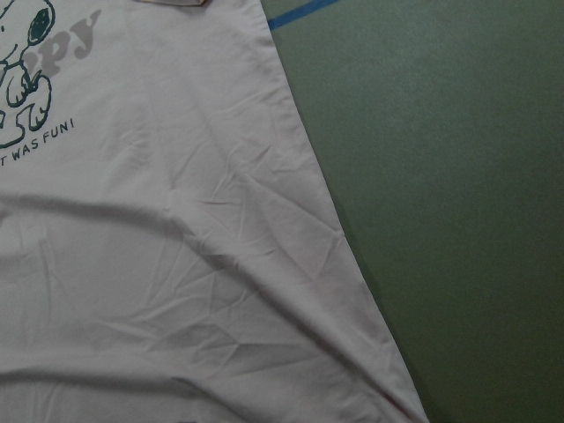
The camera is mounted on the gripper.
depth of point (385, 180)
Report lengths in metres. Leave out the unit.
0.259
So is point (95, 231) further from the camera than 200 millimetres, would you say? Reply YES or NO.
YES
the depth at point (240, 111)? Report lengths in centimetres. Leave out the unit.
30.4
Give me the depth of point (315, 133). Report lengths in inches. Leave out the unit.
11.1
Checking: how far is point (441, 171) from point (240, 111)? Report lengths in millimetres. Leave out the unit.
148
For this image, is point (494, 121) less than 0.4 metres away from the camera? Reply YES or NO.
YES
